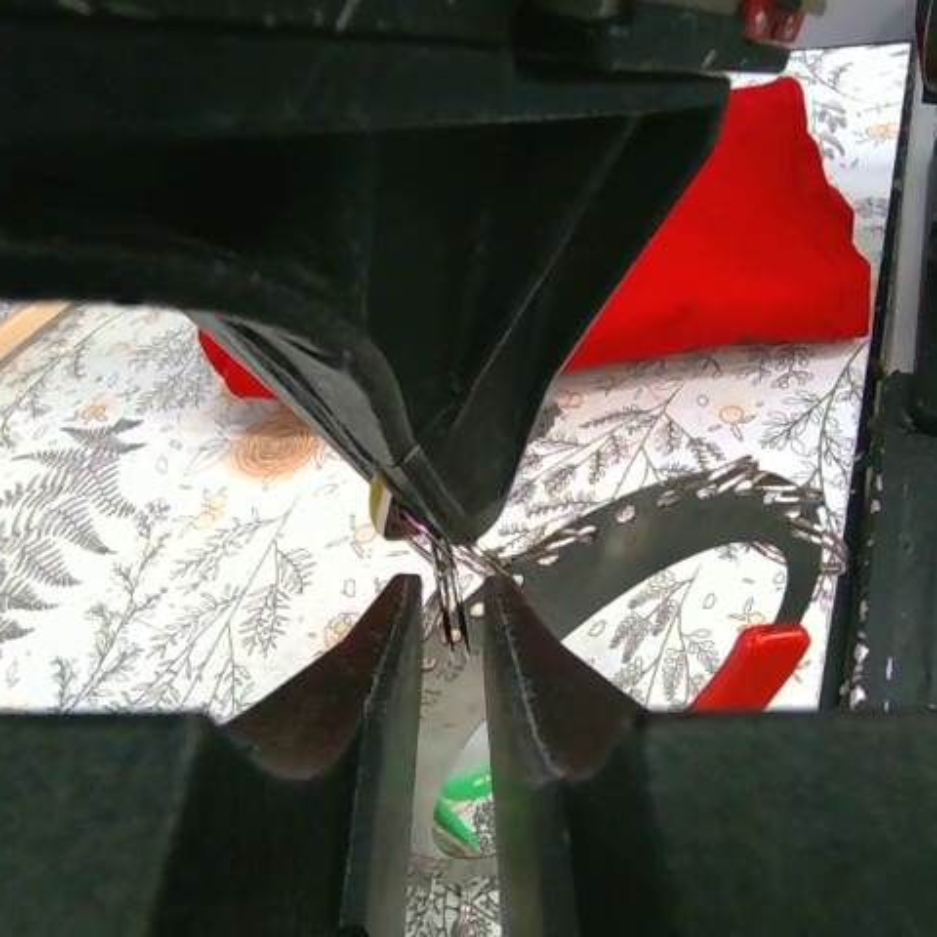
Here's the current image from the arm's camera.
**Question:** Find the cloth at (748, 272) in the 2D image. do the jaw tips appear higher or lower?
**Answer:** The jaw tips are lower in the 2D image.

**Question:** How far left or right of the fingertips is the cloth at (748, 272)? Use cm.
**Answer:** 11.1cm to the right or so.

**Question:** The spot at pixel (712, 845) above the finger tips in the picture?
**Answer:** No.

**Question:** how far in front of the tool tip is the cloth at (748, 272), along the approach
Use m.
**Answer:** Something like 0.188m.

